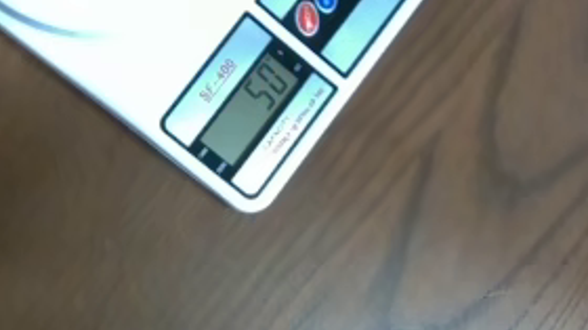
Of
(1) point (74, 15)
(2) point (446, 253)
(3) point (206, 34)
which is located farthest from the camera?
(2) point (446, 253)

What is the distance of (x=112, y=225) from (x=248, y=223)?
64 mm

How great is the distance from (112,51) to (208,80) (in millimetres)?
45

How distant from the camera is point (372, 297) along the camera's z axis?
328 mm

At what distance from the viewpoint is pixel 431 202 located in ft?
1.128

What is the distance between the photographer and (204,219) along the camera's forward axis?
0.318 meters

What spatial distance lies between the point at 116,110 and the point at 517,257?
205 millimetres

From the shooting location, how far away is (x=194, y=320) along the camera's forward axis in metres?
0.308

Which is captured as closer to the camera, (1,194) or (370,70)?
(1,194)

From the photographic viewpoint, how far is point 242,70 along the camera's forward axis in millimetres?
315

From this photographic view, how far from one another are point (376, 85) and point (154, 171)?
0.117 metres

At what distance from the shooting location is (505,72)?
366 mm

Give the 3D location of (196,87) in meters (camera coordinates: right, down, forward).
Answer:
(-0.045, -0.034, 0.308)

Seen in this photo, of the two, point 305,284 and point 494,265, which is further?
point 494,265

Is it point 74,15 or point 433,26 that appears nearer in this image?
point 74,15

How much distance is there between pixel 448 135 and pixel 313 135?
7.2cm

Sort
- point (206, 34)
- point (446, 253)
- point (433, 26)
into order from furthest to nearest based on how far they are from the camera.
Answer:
1. point (433, 26)
2. point (446, 253)
3. point (206, 34)

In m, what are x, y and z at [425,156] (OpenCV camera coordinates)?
(0.062, -0.003, 0.348)

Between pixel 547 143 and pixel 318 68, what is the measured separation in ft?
0.408

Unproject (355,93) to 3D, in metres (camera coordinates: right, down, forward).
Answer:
(0.028, -0.034, 0.346)

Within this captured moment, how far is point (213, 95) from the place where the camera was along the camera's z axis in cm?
31.0

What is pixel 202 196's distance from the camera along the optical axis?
1.051ft

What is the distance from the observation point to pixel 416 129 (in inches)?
13.77
